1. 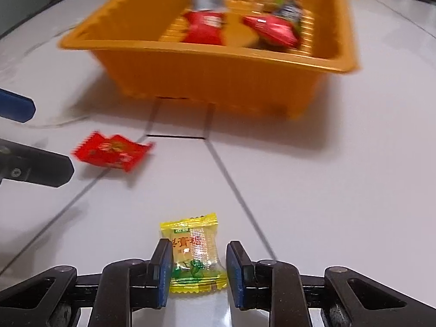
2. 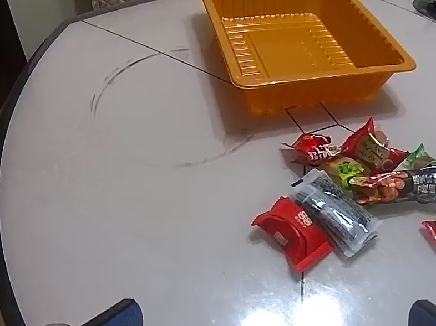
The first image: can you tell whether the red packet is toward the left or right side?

Left

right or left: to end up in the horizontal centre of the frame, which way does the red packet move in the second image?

Left

